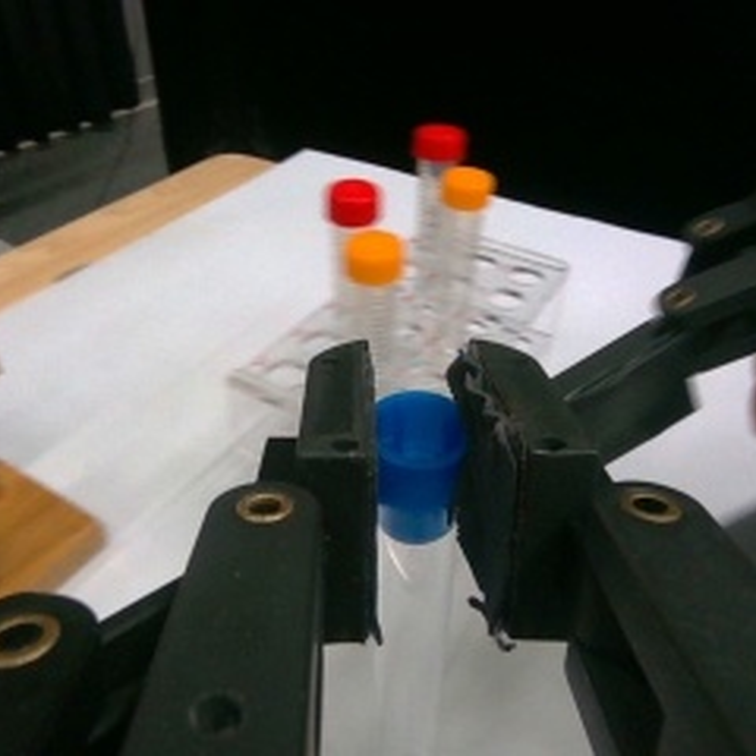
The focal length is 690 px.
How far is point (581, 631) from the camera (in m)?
0.08
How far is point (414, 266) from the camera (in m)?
0.33
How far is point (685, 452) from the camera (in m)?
0.33
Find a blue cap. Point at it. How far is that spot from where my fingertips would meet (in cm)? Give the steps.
Where the fingertips would meet: pixel (411, 424), depth ≈ 11.4 cm
Blue cap: pixel (420, 429), depth ≈ 9.2 cm
Forward = object depth - fingertip depth = 9.2 - 11.4 = -2.2 cm
Right of the fingertips ≈ -0.1 cm
Down from the fingertips ≈ -0.1 cm
Total distance = sqrt(forward^2 + right^2 + down^2) = sqrt((-2.2)^2 + (-0.1)^2 + (-0.1)^2) = 2.2 cm
